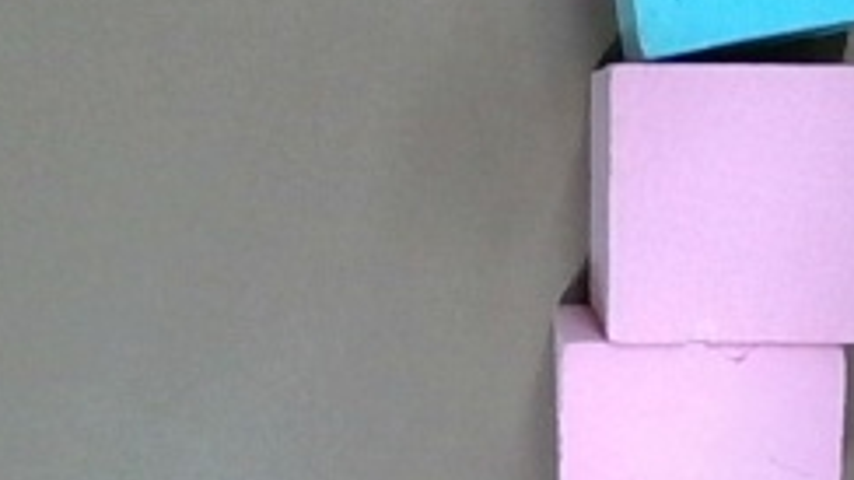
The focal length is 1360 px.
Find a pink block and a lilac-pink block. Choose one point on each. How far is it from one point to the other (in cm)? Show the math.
Pink block: pixel (733, 173), depth ≈ 29.2 cm
Lilac-pink block: pixel (701, 453), depth ≈ 30.4 cm
Gap in the image plane ≈ 6.2 cm
Depth gap = 30.4 - 29.2 = 1.2 cm
Straight-line distance = sqrt(gap in the image plane^2 + depth gap^2) = sqrt(6.2^2 + 1.2^2) = 6.3 cm
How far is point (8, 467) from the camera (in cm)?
36.2
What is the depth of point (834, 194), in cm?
29.4
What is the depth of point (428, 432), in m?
0.36
